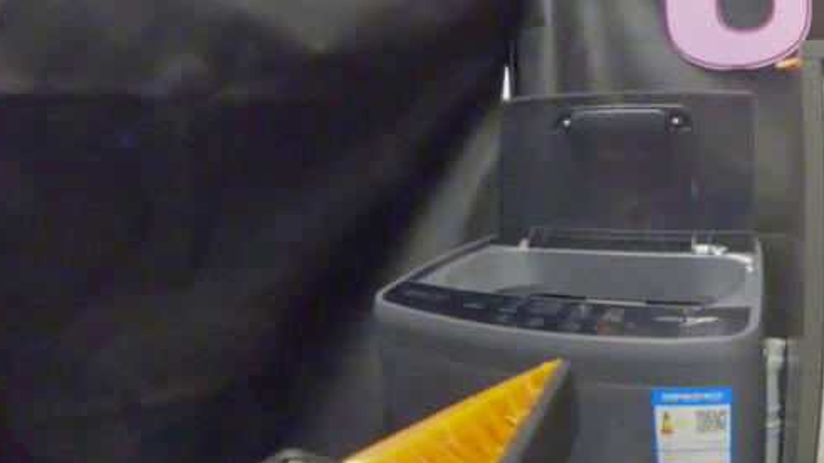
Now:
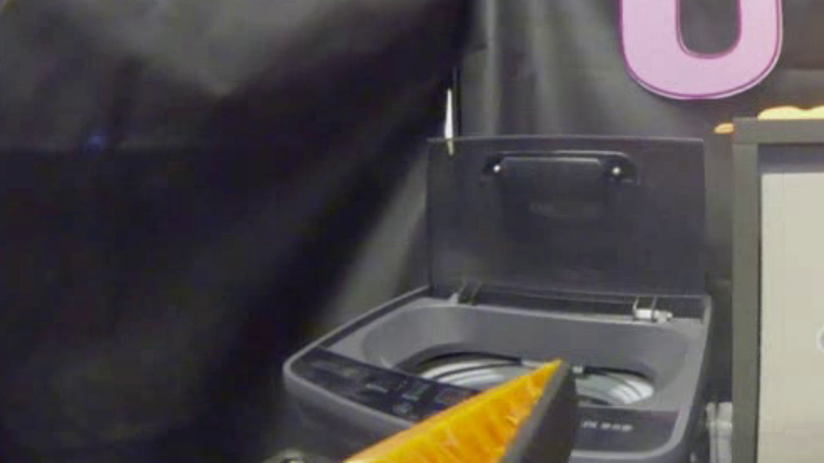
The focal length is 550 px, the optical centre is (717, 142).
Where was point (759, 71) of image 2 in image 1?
[791, 42]
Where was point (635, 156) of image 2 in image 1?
[692, 108]
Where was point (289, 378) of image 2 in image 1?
[382, 306]
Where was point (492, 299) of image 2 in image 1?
[560, 242]
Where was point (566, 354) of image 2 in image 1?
[630, 289]
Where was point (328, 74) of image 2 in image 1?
[407, 41]
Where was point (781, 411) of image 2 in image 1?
out of view
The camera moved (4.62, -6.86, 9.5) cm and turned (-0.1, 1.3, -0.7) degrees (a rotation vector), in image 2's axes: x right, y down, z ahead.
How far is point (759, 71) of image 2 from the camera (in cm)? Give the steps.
Same point in image 1: (791, 42)
Lens distortion: too large to triangulate
Estimated depth ≈ 84.2 cm
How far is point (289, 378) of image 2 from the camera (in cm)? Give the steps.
Same point in image 1: (382, 306)
Lens distortion: too large to triangulate
Estimated depth ≈ 32.3 cm
